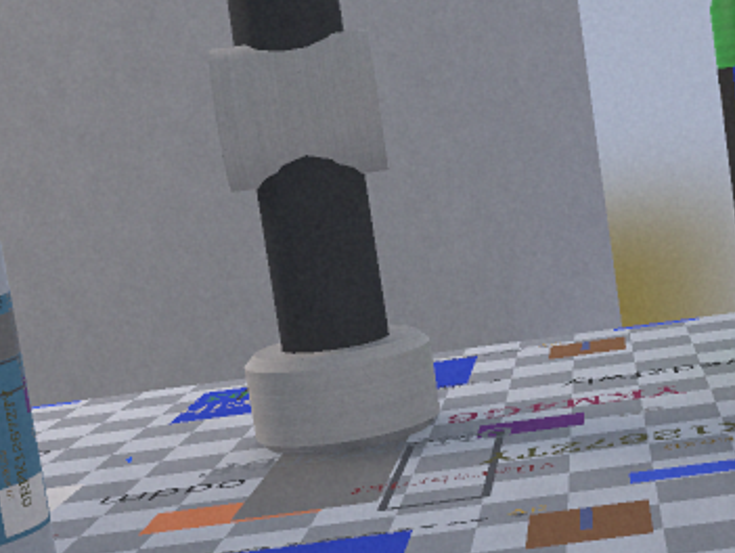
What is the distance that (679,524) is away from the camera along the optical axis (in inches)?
17.49

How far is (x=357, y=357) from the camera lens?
60.6 centimetres

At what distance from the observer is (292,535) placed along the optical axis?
0.50m

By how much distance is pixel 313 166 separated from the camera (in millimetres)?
611

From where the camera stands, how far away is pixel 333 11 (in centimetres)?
62.5

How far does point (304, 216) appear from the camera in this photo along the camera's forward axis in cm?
61.3

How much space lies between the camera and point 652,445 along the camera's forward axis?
54.1cm
